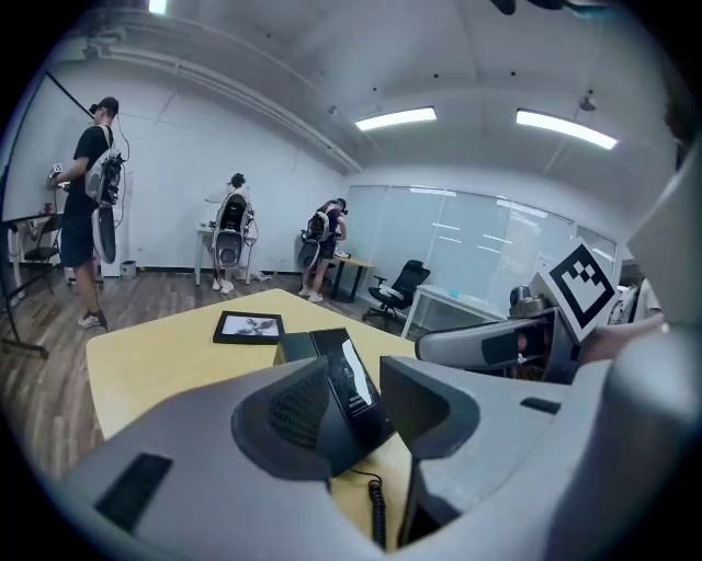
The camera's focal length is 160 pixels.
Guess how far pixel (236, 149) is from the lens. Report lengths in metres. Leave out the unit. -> 1.899
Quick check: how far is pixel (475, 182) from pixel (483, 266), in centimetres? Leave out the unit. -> 141.2
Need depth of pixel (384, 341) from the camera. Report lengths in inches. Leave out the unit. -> 18.9
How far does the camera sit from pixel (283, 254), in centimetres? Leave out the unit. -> 320.3
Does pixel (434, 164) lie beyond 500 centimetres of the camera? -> No
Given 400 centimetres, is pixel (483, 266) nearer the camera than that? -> Yes
